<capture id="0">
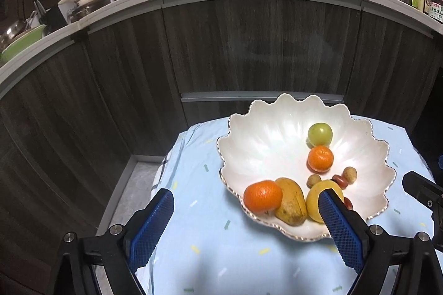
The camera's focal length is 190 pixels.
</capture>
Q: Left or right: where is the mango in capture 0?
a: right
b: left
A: a
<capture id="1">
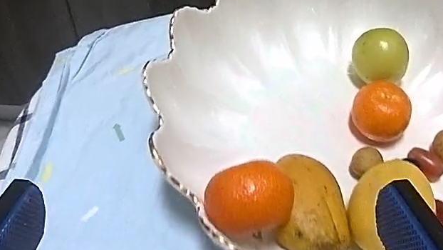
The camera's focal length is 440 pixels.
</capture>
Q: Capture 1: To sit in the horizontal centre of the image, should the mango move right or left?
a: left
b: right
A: a
